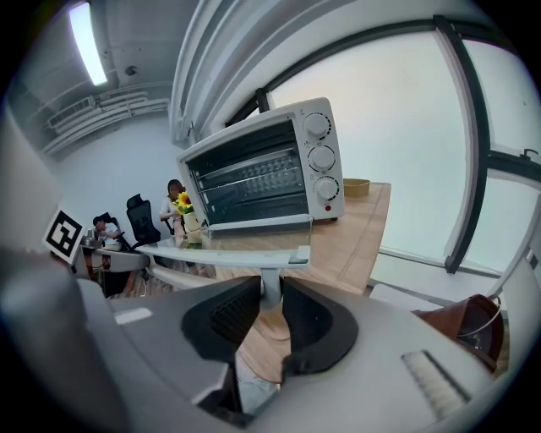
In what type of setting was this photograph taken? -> An indoor office or workspace
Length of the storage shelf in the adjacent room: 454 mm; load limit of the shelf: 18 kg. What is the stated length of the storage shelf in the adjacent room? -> The stated length of the storage shelf is 454 mm.
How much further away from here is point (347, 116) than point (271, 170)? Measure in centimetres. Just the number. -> 41.8
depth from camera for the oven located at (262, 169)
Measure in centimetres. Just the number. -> 29.8
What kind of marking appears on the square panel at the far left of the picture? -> A black-and-white fiducial marker pattern
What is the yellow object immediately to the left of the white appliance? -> A sunflower
